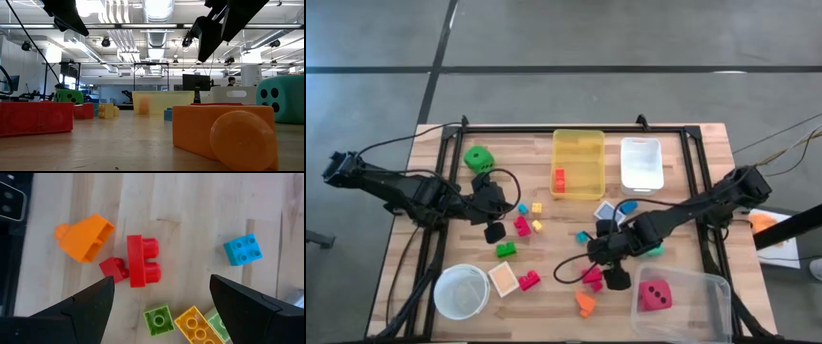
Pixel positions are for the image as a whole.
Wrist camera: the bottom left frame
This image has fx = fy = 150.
Which object, pixel (238, 317) or the red block located at (142, 262), has more distance to the camera? Tell me briefly.
Probably the red block located at (142, 262).
Estimate depth: the blue block located at (242, 249). Tell me briefly.
The blue block located at (242, 249) sits about 18.6 cm away.
Which one is closer up, pixel (98, 303) or the orange block located at (85, 237)? Tell me briefly.
The closer one is pixel (98, 303).
Need to know how much deeper pixel (21, 217) is than pixel (267, 331). Tell me briefly.
Depth difference is 16.1 cm.
